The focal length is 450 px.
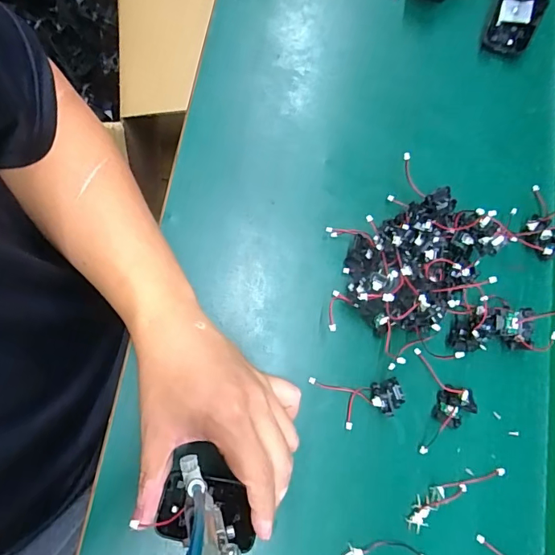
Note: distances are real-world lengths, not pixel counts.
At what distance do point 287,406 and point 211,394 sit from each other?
0.251 feet

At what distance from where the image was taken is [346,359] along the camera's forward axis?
38.1 cm

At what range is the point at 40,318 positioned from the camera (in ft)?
1.009

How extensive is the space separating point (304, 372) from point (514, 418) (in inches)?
6.86

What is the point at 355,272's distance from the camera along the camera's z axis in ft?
1.274

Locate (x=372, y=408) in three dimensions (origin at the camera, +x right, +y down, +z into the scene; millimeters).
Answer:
(76, 105, 374)

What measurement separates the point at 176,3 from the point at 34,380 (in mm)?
609

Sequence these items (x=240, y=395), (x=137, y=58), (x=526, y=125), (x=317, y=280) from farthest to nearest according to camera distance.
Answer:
(x=137, y=58) → (x=526, y=125) → (x=317, y=280) → (x=240, y=395)

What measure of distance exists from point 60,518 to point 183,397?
0.267m

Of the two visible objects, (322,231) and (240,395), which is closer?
(240,395)

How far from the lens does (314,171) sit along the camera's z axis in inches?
16.32

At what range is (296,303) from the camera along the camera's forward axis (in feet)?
1.279

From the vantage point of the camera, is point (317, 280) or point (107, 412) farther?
point (107, 412)

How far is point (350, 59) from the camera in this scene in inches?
17.15

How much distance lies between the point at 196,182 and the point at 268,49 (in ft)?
0.506

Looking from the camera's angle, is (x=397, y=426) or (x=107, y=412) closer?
(x=397, y=426)

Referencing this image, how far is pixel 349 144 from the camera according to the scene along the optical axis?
1.370ft

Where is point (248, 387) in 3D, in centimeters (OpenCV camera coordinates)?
(-2.1, 7.5, 31.2)

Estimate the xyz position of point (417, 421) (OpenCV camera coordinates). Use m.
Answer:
(0.111, 0.115, 0.377)

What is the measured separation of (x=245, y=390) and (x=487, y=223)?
0.230 m

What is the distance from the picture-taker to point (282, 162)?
1.358ft

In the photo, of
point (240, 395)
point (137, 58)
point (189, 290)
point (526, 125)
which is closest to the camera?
point (240, 395)

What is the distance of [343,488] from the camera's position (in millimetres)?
363
